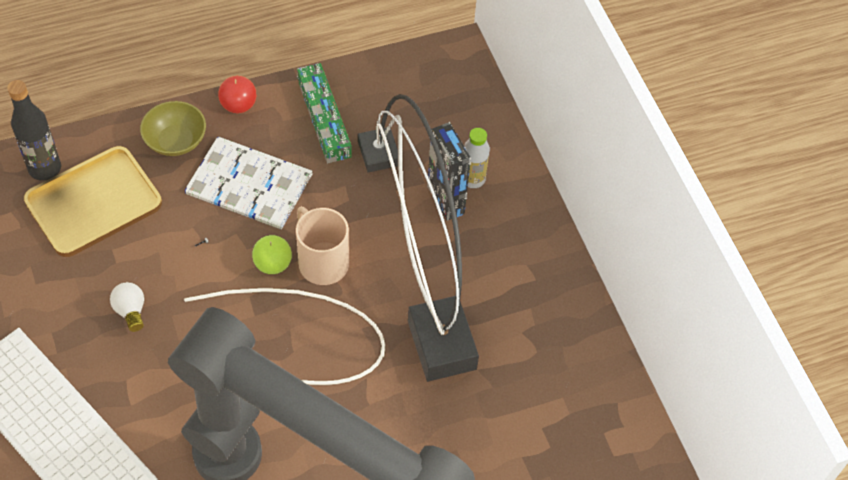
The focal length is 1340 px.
Input: i need the depth for the spot at [158, 138]
Use meters. Just the number.
Output: 2.47
Input: From where this photo was taken, how far away is the mug at [322, 236], in meters? Just the number.
Output: 2.34
Input: Say the depth of the bottle at [33, 134]. Use meters. Just the number.
Output: 2.30
